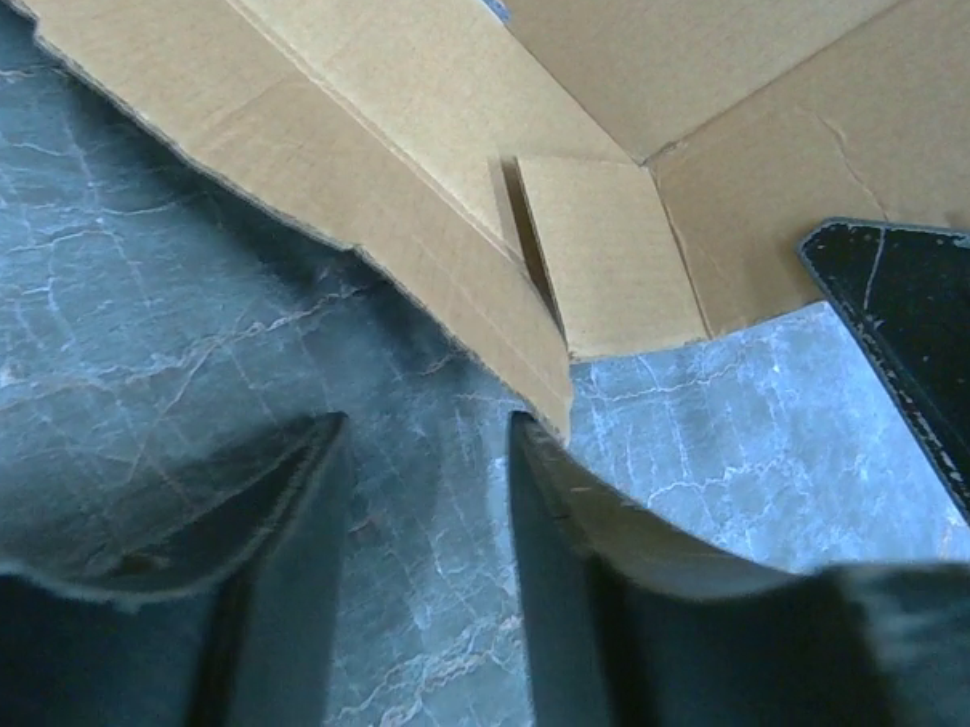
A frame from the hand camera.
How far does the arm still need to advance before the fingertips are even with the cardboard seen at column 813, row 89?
It's 7.6cm.

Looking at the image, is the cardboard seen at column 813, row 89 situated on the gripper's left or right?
Confirmed: right.

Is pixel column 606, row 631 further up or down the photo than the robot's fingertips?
Pixel column 606, row 631 is further down in the photo.

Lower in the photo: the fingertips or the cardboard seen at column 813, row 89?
In the photo, the fingertips appear lower than the cardboard seen at column 813, row 89.

